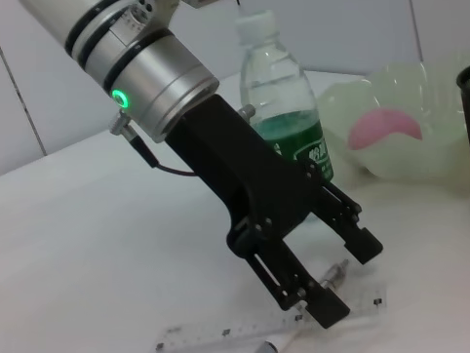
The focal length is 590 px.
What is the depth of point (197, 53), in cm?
102.5
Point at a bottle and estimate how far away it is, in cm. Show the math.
Position in the image: (275, 85)
Endpoints: (256, 110), (311, 88)
Apparent span = √((311 − 256)² + (110 − 88)²) = 59 px
Real span ≈ 4.9 cm
Distance = focal length × real span / apparent span = 590 × 4.9 / 59 = 49.0 cm
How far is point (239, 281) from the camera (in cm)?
43.8
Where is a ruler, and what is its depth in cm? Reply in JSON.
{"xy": [366, 301], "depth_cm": 36.2}
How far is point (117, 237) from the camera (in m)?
0.571
